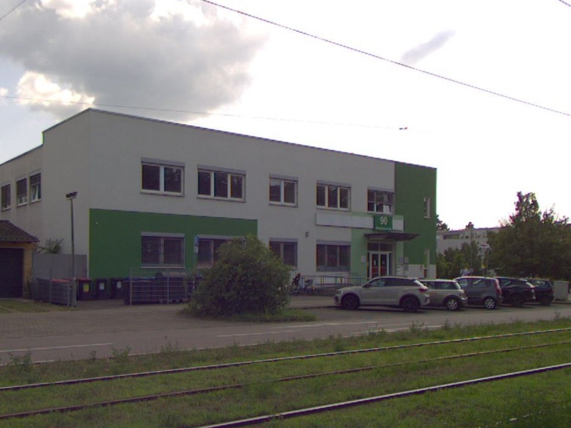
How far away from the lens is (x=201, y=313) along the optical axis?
21.2 metres

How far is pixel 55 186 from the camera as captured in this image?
32.3 meters

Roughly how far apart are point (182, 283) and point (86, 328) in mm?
7467

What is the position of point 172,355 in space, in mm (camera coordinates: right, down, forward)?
(-1830, 2217, 9622)

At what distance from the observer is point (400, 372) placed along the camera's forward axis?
29.3 feet

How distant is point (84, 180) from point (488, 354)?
2340 centimetres

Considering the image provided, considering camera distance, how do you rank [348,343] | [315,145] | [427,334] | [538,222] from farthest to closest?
[538,222], [315,145], [427,334], [348,343]

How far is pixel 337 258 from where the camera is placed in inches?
1658

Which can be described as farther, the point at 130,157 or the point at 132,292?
the point at 130,157

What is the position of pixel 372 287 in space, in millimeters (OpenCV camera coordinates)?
(3853, 3240, 28163)

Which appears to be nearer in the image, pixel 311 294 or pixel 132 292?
pixel 132 292

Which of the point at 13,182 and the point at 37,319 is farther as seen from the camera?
the point at 13,182

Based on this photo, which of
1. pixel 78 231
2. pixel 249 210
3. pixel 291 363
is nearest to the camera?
pixel 291 363

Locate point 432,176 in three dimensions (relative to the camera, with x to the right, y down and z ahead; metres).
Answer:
(11.23, -2.70, 49.68)

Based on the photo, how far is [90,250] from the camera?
96.1 feet

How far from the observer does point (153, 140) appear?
32304 mm

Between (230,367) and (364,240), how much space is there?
135ft

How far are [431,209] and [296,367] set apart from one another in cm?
4182

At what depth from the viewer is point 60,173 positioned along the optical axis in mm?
31870

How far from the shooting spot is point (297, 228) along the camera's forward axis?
39.4 meters

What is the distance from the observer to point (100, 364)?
891cm

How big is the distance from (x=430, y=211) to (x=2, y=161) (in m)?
32.1

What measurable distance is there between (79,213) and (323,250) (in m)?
17.2
